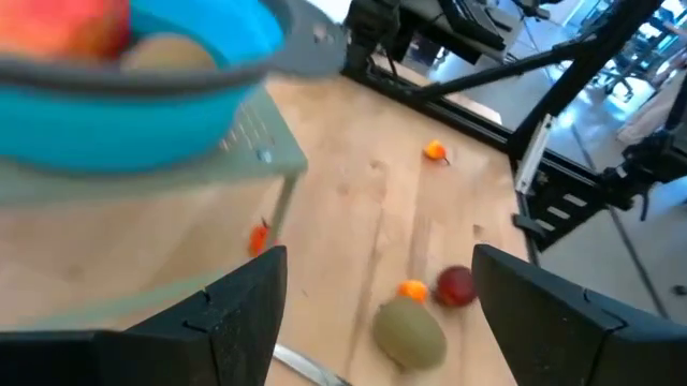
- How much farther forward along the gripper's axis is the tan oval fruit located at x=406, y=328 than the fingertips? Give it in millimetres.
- Approximately 153 millimetres.
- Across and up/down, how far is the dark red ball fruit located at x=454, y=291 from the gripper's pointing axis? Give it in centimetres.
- 10 centimetres to the right, then 16 centimetres down.
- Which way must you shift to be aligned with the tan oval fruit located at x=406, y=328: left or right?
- Right.
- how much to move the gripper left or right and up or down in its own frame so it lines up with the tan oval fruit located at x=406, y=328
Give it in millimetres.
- 43 millimetres to the right, then 160 millimetres down.
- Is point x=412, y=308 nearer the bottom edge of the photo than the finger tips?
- Yes.
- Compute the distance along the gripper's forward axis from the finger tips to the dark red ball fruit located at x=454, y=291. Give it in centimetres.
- Approximately 22 centimetres.
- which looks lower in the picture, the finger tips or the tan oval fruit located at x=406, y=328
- The tan oval fruit located at x=406, y=328.
